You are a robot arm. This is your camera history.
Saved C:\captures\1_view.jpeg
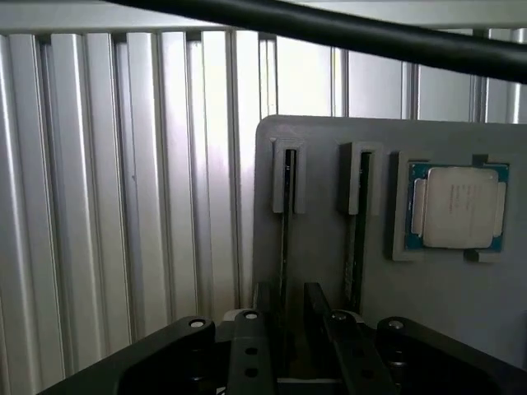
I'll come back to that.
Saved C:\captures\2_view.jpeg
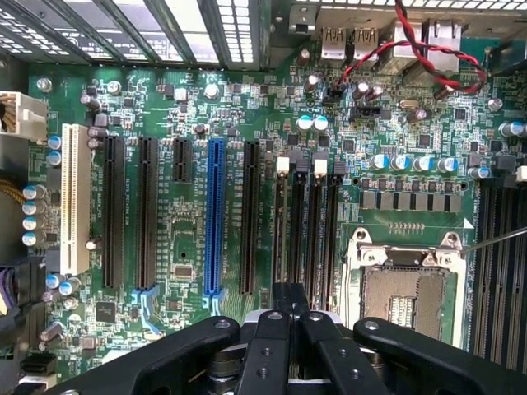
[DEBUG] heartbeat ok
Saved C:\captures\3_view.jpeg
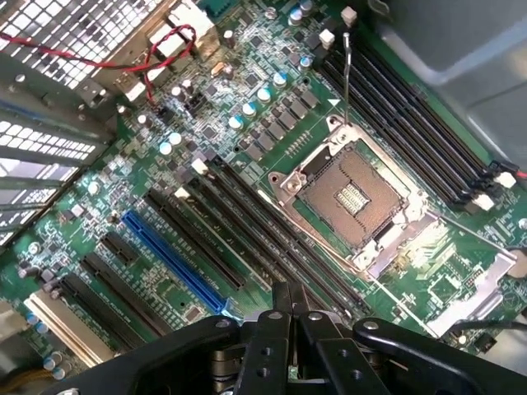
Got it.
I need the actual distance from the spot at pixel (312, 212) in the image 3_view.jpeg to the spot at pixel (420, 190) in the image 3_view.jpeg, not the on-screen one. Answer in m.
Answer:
Approximately 0.077 m.
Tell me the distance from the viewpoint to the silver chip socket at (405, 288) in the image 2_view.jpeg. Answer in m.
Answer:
Approximately 0.197 m.
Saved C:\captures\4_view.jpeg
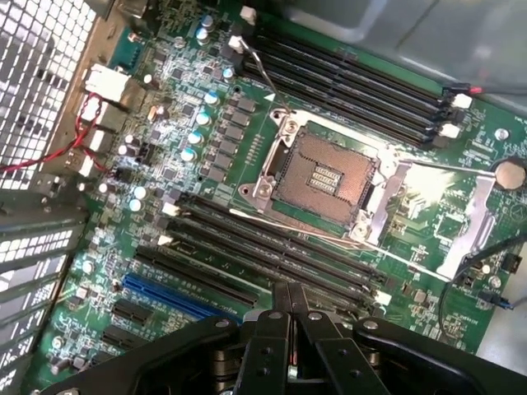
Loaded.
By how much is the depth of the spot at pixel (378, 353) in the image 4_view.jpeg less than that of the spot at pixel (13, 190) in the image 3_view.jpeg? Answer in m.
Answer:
0.083 m.
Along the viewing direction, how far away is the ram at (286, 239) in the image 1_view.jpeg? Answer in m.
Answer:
Approximately 0.168 m.
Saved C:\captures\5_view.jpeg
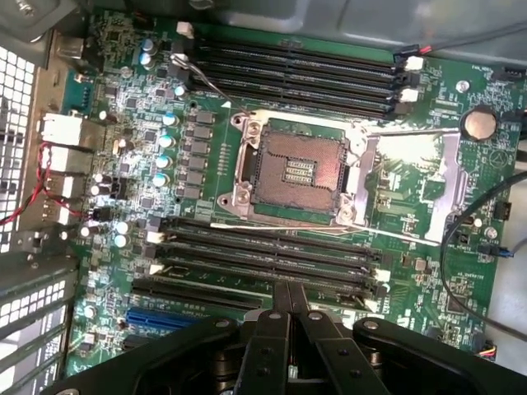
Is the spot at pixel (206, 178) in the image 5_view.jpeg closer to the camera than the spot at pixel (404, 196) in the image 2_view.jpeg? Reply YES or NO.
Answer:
NO.
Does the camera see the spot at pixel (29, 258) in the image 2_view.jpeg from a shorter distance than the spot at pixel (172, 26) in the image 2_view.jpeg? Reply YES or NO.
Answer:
NO.
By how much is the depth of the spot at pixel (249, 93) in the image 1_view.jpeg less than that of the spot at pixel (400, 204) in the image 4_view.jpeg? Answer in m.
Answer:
0.040 m.
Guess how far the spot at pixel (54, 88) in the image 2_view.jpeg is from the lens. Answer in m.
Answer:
Approximately 0.193 m.
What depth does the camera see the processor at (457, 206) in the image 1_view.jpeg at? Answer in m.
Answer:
Approximately 0.166 m.
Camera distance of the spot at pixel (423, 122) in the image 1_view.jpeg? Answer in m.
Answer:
Approximately 0.177 m.
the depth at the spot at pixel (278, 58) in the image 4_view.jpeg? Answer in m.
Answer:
Approximately 0.220 m.
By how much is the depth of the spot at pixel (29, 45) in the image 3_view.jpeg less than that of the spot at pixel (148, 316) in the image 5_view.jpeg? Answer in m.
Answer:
0.078 m.
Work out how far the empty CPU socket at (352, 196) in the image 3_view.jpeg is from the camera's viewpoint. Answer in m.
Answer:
Approximately 0.223 m.
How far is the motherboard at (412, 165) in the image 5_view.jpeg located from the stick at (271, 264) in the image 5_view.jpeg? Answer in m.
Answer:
Approximately 0.117 m.
